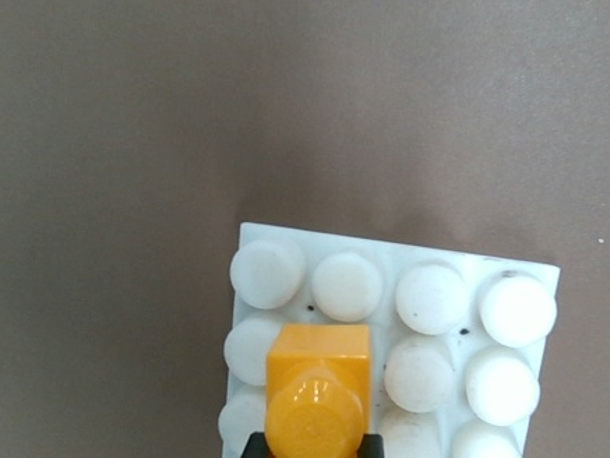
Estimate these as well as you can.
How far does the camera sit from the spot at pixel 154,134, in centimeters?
22.9 centimeters
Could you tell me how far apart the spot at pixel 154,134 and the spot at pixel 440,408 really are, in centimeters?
15.9 centimeters
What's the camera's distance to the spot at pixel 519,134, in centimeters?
19.9 centimeters
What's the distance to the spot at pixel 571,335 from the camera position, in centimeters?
20.4 centimeters
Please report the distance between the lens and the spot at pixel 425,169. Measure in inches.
8.2 inches
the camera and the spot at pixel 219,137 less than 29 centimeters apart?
Yes
